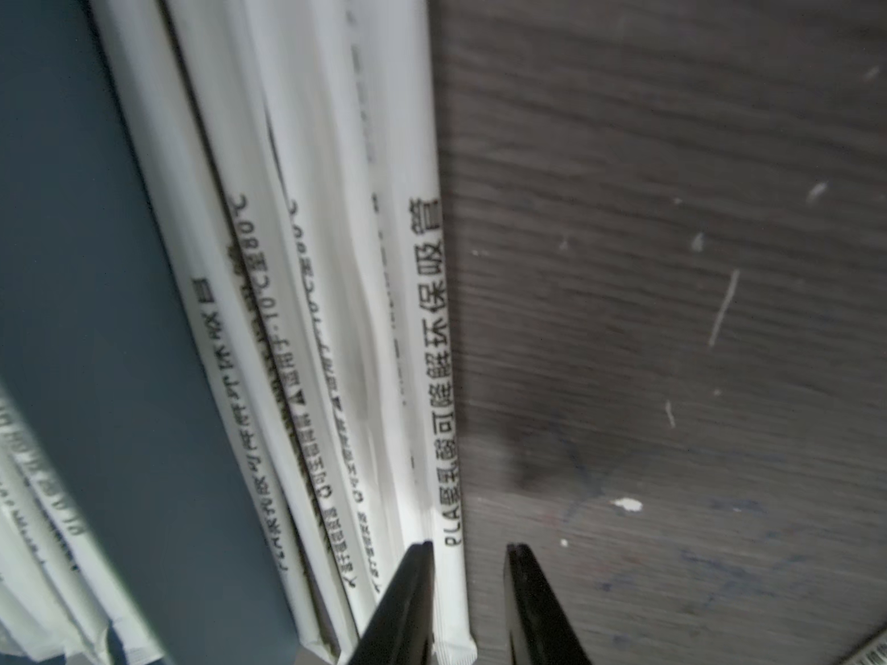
[INFO] the outermost straw at 441,354 lateral side vs the fingertips: left
[INFO] forward fingertip travel left to the outermost straw at 441,354: 0.6 inches
[INFO] up/down move to align with the outermost straw at 441,354 (tool frame): up by 1.8 inches
